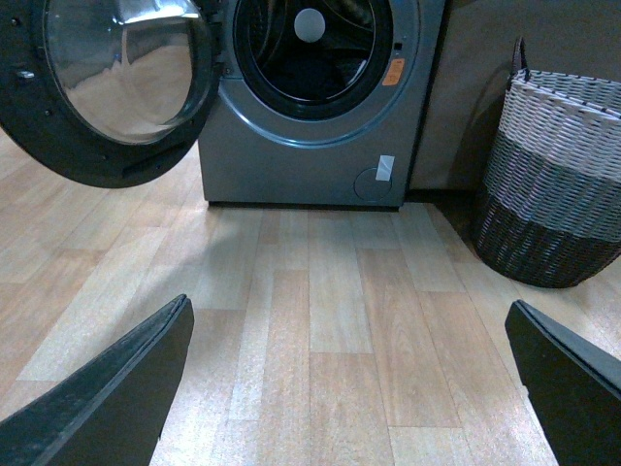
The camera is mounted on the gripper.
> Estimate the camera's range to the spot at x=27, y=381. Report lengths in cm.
Maybe 66.0 cm.
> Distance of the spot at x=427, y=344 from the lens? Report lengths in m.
Maybe 0.792 m.
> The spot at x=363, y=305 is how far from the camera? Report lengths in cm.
I'd estimate 87.8 cm.
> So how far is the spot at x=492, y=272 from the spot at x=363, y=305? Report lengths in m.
Roughly 0.386 m.
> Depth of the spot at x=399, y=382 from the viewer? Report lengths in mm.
Depth: 708 mm.
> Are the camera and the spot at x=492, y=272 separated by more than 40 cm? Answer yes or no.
Yes
